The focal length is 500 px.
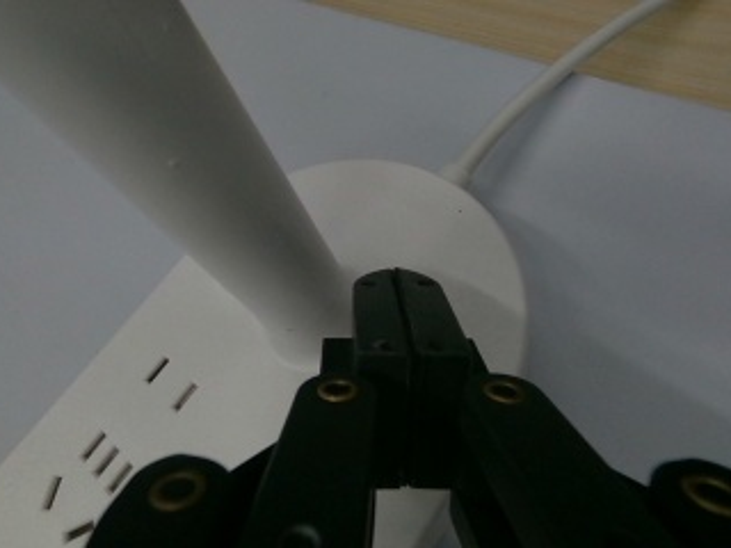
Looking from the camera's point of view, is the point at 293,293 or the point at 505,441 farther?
the point at 293,293

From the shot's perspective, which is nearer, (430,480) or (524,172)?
(430,480)

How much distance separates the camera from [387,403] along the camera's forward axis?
0.074 meters

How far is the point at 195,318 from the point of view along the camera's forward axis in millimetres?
136

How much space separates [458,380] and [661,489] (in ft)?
0.089

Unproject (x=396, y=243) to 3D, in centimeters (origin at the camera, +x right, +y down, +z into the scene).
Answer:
(0.8, -0.8, 13.2)

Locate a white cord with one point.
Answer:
[544,92]

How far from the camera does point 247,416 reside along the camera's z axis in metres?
0.118

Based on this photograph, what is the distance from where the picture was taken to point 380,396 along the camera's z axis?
0.242 ft

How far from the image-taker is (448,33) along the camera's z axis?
0.227 metres

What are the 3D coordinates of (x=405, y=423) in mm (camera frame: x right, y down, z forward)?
(6, 22, 75)

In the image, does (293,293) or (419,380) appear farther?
(293,293)

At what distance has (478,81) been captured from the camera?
0.193 metres

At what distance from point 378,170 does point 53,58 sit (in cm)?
10.2

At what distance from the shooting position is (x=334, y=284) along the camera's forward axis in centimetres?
9.0

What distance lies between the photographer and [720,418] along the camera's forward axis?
12.2 cm

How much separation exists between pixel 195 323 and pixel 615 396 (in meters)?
0.112

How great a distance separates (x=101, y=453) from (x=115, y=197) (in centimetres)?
12.9
